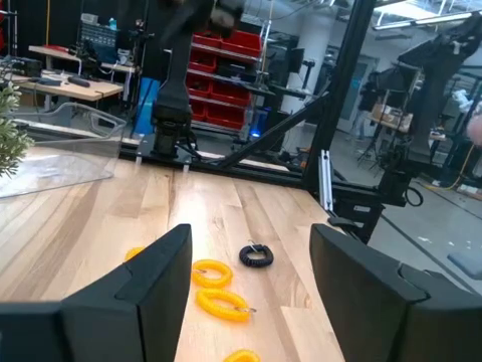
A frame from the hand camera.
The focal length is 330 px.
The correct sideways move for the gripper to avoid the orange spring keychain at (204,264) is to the right.
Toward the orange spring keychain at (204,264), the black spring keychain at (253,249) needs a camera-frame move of 0.069 meters to the left, 0.009 meters down and 0.054 meters back.
